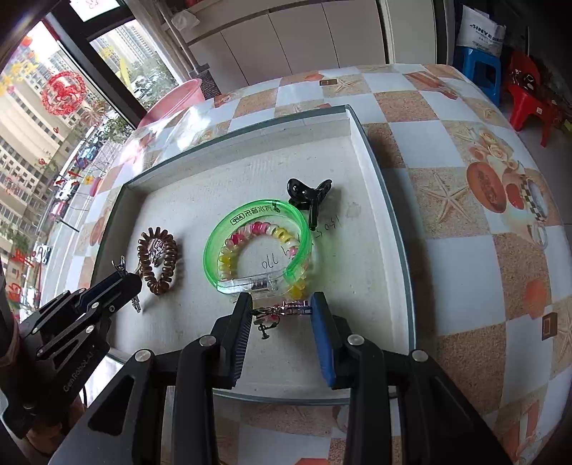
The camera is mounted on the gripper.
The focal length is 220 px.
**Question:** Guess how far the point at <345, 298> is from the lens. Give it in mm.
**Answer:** 129 millimeters.

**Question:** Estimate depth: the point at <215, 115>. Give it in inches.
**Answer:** Close to 11.4 inches.

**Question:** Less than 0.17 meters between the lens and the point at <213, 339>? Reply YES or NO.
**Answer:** YES

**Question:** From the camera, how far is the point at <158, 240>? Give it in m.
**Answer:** Somewhere near 0.180 meters.

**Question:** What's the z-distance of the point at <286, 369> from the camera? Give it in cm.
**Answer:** That's 12.1 centimeters.

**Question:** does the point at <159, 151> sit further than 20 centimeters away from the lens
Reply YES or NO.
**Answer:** YES

